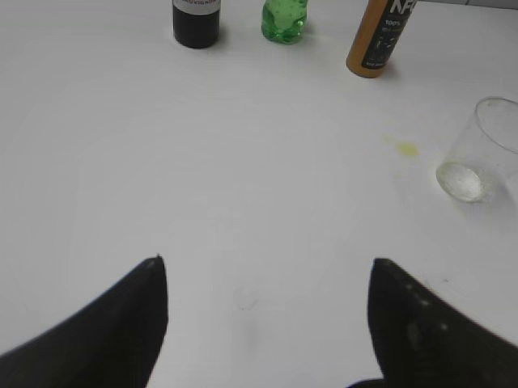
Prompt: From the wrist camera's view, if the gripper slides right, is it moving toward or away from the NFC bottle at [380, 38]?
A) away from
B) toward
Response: B

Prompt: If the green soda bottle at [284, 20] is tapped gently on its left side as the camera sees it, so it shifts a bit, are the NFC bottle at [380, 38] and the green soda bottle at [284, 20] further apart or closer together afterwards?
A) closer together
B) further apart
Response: A

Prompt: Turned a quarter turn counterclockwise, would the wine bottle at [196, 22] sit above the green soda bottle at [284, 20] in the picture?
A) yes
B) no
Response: B

